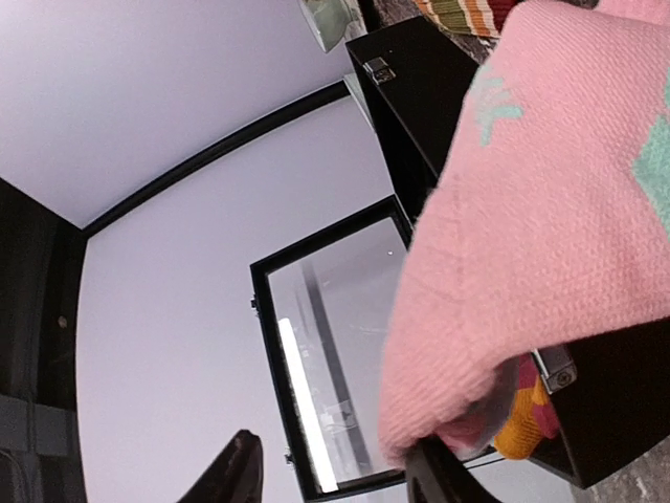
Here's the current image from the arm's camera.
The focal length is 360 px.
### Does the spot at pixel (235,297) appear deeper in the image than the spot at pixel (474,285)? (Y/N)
Y

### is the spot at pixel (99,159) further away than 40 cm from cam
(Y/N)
Y

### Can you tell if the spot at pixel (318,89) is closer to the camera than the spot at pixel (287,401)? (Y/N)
N

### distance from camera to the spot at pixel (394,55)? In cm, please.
Looks like 25.1 cm.

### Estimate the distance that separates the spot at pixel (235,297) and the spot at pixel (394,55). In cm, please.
About 53.5 cm apart.

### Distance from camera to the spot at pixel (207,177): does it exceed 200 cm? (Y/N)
N

